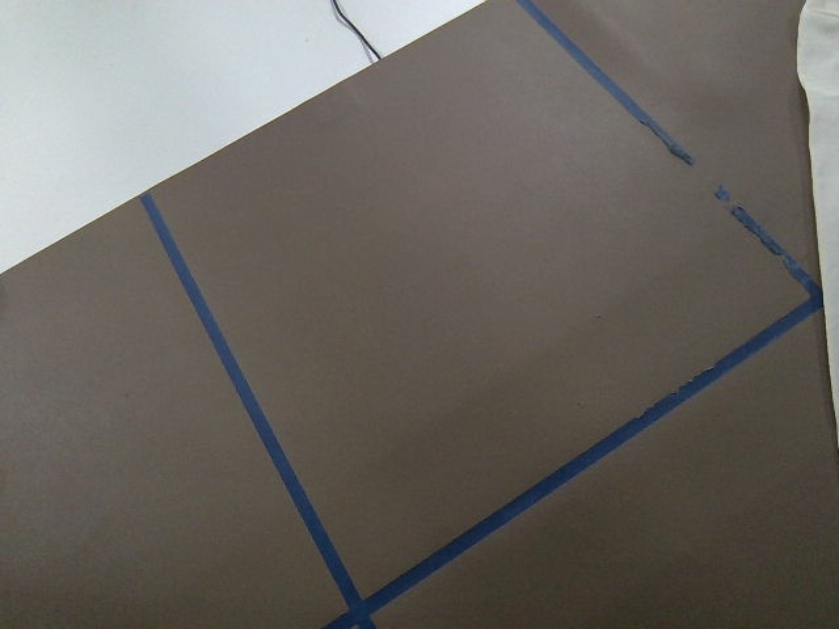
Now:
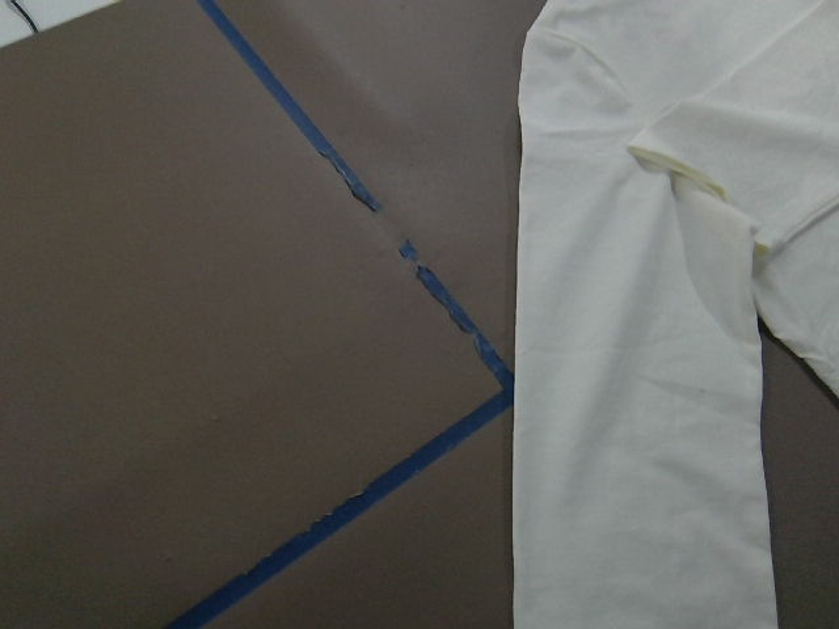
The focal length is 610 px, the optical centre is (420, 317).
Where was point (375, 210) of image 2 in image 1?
[691, 163]
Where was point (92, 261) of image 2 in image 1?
[487, 208]
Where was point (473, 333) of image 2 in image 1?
[783, 255]
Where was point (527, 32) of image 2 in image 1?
[799, 14]
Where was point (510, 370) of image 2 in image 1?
[816, 282]
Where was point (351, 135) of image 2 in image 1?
[664, 107]
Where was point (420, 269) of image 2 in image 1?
[733, 207]
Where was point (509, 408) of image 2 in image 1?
[819, 310]
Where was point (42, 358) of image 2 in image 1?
[467, 275]
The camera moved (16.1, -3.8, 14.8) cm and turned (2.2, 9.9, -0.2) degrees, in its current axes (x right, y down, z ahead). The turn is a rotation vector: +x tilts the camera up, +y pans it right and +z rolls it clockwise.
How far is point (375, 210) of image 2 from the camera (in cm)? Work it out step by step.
In image 1: (691, 163)
Lens distortion: small
With the camera's turn undone = (691, 163) rotated by (-2.2, -9.9, 0.2) degrees = (571, 197)
Parallax in x = 571 - 375 = 196 px
Pixels from centre = 571 - 420 = 151 px
Depth = (focal length * move right - pixels from centre * move ahead) / parallax = (610 * 16.1 - 151 * 14.8) / 196 = (9821 - 2234.8) / 196 = 7586.2 / 196 = 38.7 cm
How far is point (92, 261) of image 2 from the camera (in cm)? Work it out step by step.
In image 1: (487, 208)
Lens distortion: small
With the camera's turn undone = (487, 208) rotated by (-2.2, -9.9, 0.2) degrees = (382, 233)
Parallax in x = 382 - 92 = 290 px
Pixels from centre = 382 - 420 = -38 px
Depth = (focal length * move right - pixels from centre * move ahead) / parallax = (610 * 16.1 - (-38) * 14.8) / 290 = (9821 - (-562.4)) / 290 = 10383.4 / 290 = 35.8 cm
